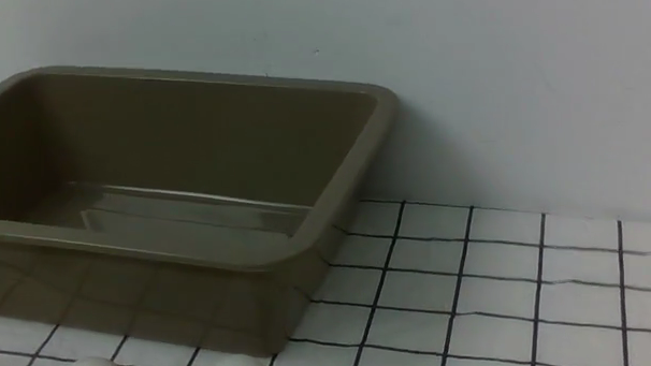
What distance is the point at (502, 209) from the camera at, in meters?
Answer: 0.687 m
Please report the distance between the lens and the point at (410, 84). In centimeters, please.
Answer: 66.2 cm
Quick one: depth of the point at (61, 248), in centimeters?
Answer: 53.4 cm
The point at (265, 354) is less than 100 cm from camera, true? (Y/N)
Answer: Y
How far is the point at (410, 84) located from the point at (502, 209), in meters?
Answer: 0.110 m
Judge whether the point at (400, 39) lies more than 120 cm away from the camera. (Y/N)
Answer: N
